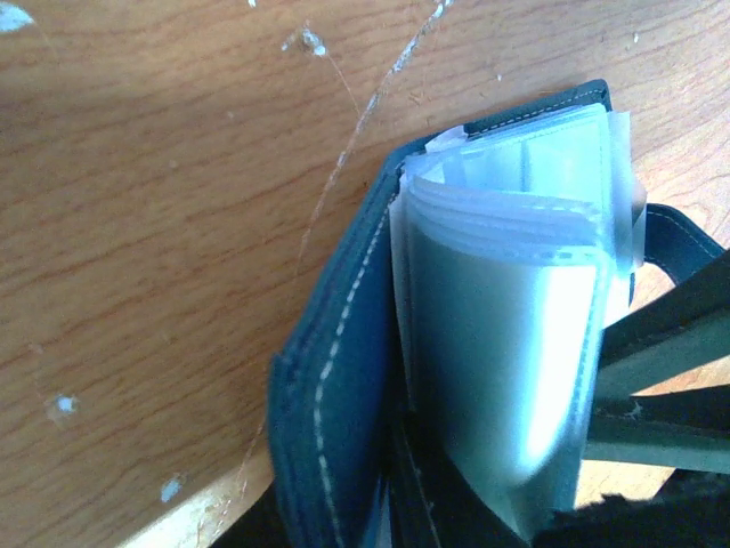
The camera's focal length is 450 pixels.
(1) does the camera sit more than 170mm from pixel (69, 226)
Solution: No
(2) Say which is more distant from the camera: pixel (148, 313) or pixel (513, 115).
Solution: Pixel (513, 115)
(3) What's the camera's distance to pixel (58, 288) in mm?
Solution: ~72mm
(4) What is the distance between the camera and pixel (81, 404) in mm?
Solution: ~77mm
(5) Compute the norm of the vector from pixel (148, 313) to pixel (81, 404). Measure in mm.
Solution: ~19mm
